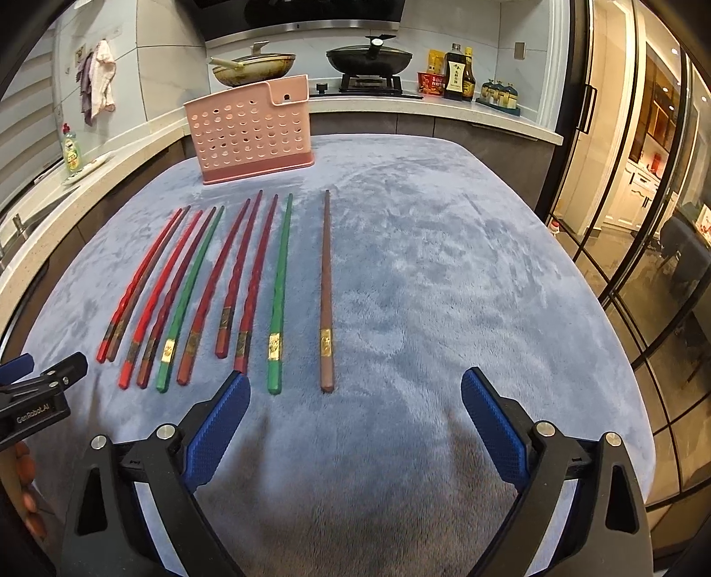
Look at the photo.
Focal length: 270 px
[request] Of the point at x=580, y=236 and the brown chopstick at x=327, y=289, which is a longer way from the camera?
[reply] the point at x=580, y=236
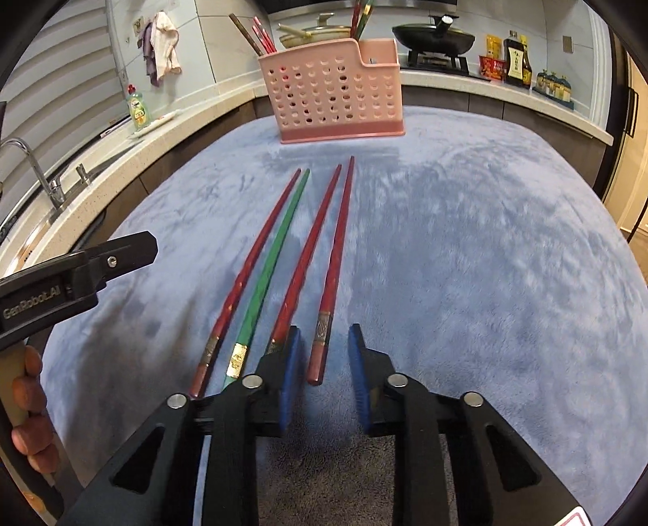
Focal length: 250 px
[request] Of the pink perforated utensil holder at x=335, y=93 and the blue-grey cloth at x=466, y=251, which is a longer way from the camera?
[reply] the pink perforated utensil holder
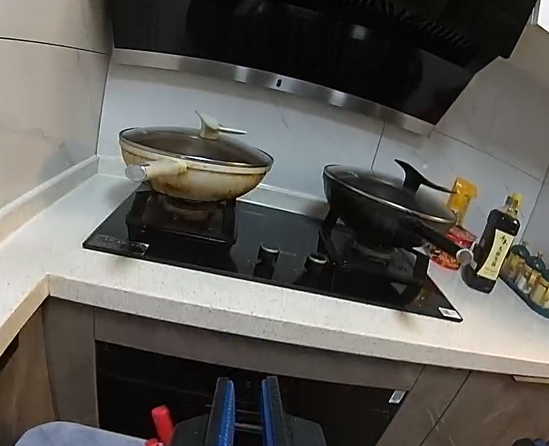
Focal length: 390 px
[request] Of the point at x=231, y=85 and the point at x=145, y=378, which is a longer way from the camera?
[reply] the point at x=231, y=85
